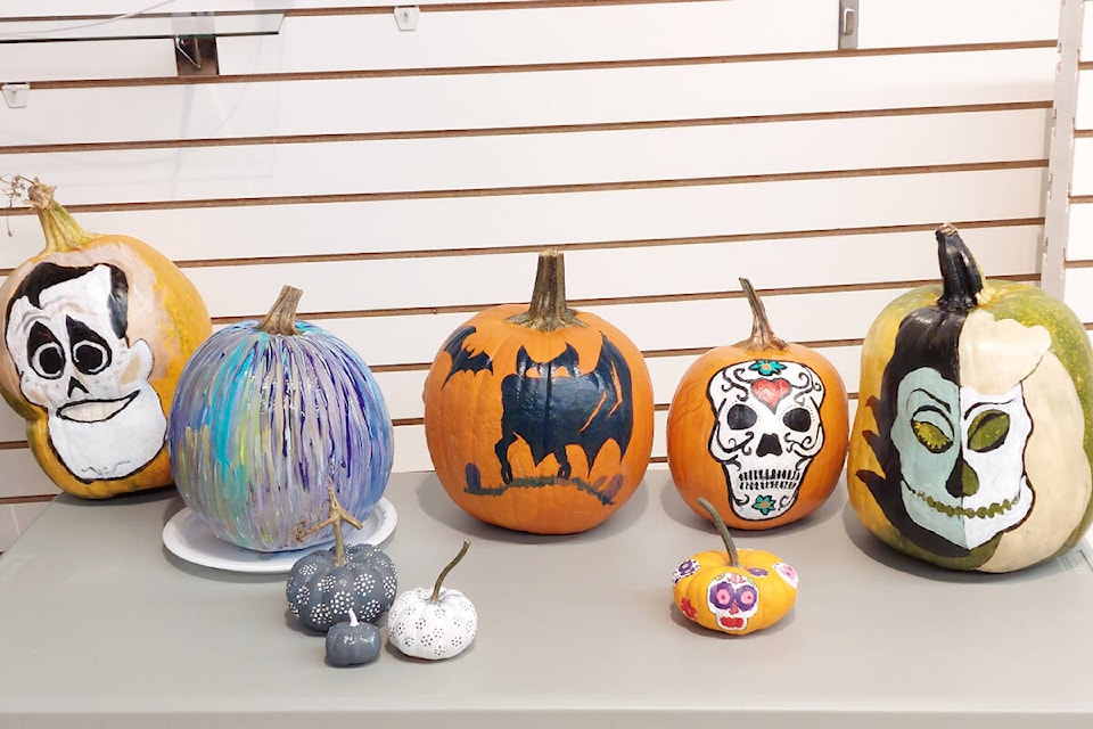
1. Length of the straight line joining the small yellow sugar skull pumpkin near (x=733, y=586) and the blue and purple striped pumpkin near (x=277, y=431)? Tell me briefly.
I'd say 0.47 m.
2. What's the distance from my viewpoint to the painted pumpkin near (x=540, y=412)? Tell me briefly.
Approximately 1.65 m.
3. What's the z-distance of the blue and purple striped pumpkin near (x=277, y=431) from the camera? Tell me briefly.
About 1.61 m.
